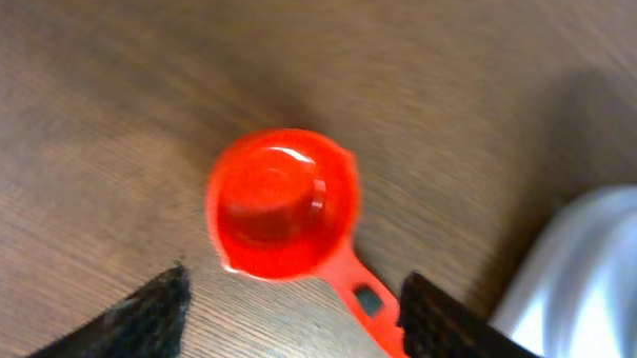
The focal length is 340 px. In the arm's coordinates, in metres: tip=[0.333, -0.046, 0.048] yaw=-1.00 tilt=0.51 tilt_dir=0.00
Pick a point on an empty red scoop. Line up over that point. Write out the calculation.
Empty red scoop: pixel (284, 204)
Going straight down, the gripper lands at: (263, 245)
Gap right in the picture ≈ 0.011 m
Gap up in the picture ≈ 0.017 m
Picture right, in the arm's axes = (cos(yaw), sin(yaw)) = (cos(-1.00), sin(-1.00)) = (0.540, -0.841)
Picture up, in the arm's axes = (-sin(yaw), cos(yaw)) = (0.841, 0.540)
Move = gap right × picture right + gap up × picture up = 0.011 × (0.540, -0.841) + 0.017 × (0.841, 0.540) = (0.020, 0.000) m
Target = tip + move = (0.333, -0.046) + (0.020, 0.000) = (0.353, -0.046) m
Length of the move = √(0.020² + 0.000²) = 0.02000 m
Lined up before the move (within 0.02 m)? 0.02000 ≥ 0.02, so no
